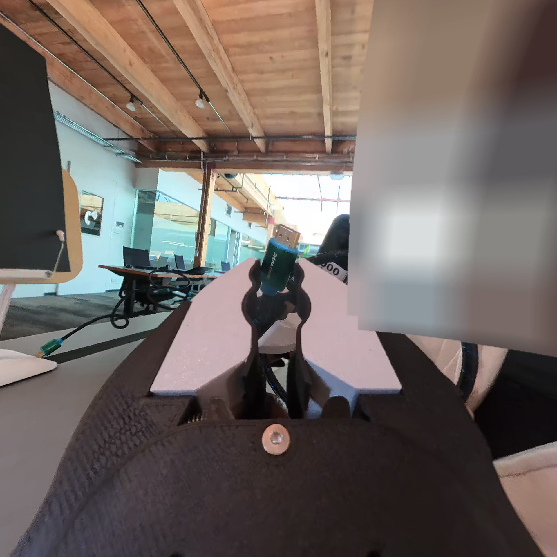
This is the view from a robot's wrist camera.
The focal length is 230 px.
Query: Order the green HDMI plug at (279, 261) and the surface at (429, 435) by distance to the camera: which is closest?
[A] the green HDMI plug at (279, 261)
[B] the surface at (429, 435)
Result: [B]
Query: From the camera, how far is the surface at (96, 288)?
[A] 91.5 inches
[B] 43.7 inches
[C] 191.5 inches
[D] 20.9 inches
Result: [C]
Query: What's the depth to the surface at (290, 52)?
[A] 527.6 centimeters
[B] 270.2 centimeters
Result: [B]
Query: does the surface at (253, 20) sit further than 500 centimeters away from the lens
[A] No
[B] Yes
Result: [A]
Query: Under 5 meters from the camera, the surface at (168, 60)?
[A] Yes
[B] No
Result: [A]
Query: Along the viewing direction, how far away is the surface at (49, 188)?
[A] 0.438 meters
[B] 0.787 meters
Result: [A]
